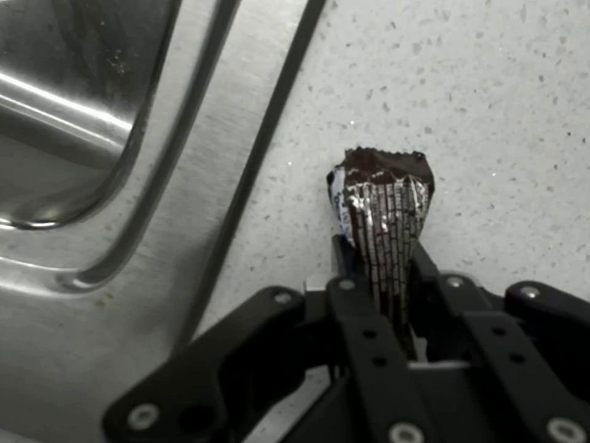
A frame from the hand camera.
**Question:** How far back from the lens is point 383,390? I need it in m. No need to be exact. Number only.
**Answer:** 0.08

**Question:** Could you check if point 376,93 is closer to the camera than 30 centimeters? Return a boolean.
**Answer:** true

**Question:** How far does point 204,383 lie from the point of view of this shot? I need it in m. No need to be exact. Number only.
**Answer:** 0.09

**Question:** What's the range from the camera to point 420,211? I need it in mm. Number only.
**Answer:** 149

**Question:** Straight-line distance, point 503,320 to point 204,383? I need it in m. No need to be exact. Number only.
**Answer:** 0.07

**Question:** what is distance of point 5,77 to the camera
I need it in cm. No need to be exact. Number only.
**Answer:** 28

